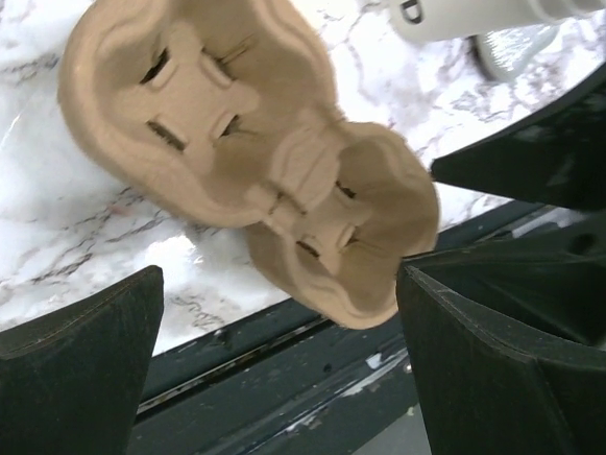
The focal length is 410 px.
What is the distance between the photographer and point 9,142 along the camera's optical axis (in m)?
0.193

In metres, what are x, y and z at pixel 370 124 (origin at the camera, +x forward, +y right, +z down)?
(0.216, 0.036, -0.054)

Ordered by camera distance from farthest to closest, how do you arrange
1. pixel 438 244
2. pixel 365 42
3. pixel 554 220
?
pixel 554 220 → pixel 438 244 → pixel 365 42

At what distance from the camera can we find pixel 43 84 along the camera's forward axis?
0.198 metres

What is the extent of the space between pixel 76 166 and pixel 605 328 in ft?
0.804

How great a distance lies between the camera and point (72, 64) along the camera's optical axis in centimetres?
13.7

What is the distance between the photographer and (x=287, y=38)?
18.2 centimetres

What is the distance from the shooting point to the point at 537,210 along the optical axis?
19.45 inches

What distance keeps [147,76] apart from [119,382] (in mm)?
137

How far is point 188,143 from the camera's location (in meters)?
0.202

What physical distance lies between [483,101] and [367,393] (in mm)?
299

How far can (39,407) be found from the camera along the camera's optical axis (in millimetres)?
77

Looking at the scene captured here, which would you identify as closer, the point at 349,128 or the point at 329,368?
the point at 349,128

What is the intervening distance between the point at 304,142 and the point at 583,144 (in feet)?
0.465

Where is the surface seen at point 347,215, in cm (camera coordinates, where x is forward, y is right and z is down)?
(26.8, 2.9, -0.8)

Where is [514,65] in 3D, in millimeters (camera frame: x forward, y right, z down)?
(396, 206, -158)

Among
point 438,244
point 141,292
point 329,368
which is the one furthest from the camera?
point 438,244

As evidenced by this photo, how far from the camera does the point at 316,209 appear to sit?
25.4 centimetres

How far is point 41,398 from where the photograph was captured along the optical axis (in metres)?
0.078

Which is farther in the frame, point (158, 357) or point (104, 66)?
point (158, 357)

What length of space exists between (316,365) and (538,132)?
0.224 metres

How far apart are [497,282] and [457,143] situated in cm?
25.3

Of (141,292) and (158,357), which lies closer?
(141,292)
